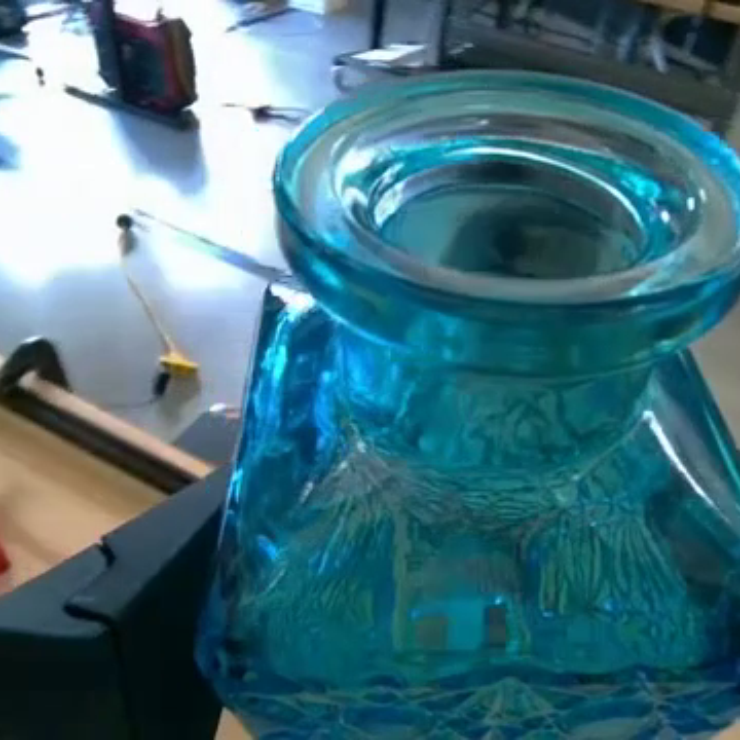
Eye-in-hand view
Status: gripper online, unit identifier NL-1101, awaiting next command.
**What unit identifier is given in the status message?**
The unit identifier given is NL-1101.

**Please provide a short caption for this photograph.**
Blue glass vessel in a workshop-like room

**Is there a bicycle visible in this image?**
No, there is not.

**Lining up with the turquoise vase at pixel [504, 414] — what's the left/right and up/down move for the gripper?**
Just 0.0 cm to the right and 2.7 cm up.

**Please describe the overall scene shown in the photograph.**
A translucent blue glass vessel with a wide, round rim and textured sides dominates the foreground. Behind it, a shiny grey floor reflects bright light and has a yellow object with a cord and a dark red and black item on it. Part of a wooden surface and a black object appear at the lower left.

